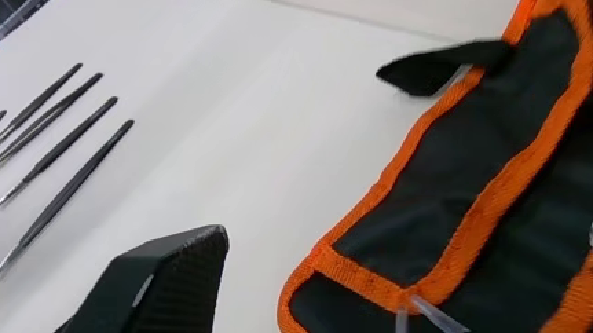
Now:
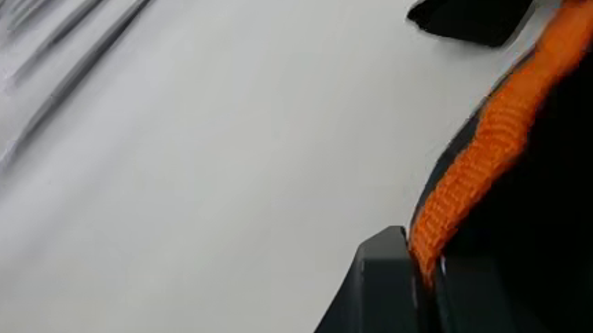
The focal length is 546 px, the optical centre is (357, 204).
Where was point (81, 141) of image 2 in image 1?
[74, 247]
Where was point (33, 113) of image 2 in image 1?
[27, 228]
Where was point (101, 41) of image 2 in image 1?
[84, 168]
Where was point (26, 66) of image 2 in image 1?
[16, 190]
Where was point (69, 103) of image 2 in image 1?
[60, 218]
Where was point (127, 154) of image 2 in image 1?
[114, 254]
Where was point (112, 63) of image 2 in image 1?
[95, 185]
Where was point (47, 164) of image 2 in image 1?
[44, 267]
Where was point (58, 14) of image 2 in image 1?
[42, 146]
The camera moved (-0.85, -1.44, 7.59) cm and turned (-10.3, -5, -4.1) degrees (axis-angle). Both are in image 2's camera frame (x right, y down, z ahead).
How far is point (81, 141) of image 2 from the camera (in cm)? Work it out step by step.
Same point in image 1: (74, 247)
Lens distortion: small
Corrected for the turn = (74, 247) rotated by (10.3, 5, 4.1) degrees = (132, 131)
Disparity in x = 132 - 81 = 51 px
Pixels from centre = 132 - 357 = -225 px
Depth = (focal length * move right - pixels from centre * move ahead) / disparity = (546 * (-0.85) - (-225) * 7.59) / 51 = (-464.1 - (-1707.75)) / 51 = 1243.65 / 51 = 24.4 cm
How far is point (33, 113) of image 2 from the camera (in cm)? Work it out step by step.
Same point in image 1: (27, 228)
Lens distortion: small
Corrected for the turn = (27, 228) rotated by (10.3, 5, 4.1) degrees = (88, 109)
Disparity in x = 88 - 33 = 55 px
Pixels from centre = 88 - 357 = -269 px
Depth = (focal length * move right - pixels from centre * move ahead) / disparity = (546 * (-0.85) - (-269) * 7.59) / 55 = (-464.1 - (-2041.71)) / 55 = 1577.61 / 55 = 28.7 cm
